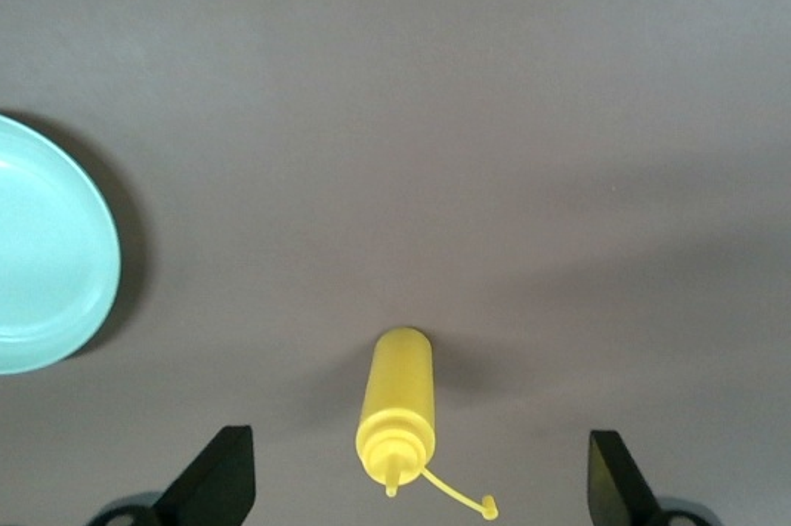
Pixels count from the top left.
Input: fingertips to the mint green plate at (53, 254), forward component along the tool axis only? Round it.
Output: 27 cm
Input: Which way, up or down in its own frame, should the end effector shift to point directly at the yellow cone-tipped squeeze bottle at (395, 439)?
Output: down
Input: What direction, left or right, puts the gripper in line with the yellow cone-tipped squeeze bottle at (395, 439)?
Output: left
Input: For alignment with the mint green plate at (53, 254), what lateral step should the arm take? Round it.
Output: 30 cm to the left
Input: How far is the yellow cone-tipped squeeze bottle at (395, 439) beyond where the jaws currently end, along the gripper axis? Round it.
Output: 16 cm
